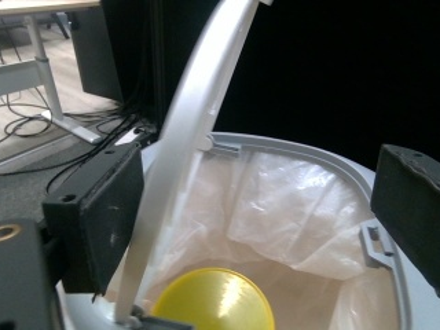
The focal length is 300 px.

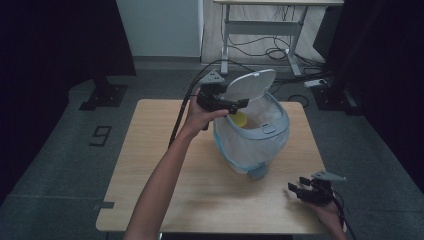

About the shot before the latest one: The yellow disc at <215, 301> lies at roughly 0.17 m from the camera.
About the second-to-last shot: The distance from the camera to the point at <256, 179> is 0.25 m.
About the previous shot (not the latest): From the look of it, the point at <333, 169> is 0.23 m from the camera.
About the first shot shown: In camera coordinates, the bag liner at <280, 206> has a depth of 0.24 m.
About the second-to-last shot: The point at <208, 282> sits 0.19 m from the camera.
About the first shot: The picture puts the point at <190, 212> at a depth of 0.26 m.
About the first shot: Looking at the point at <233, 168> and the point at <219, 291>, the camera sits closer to the point at <219, 291>.
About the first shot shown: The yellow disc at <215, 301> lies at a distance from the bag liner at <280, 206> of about 0.10 m.
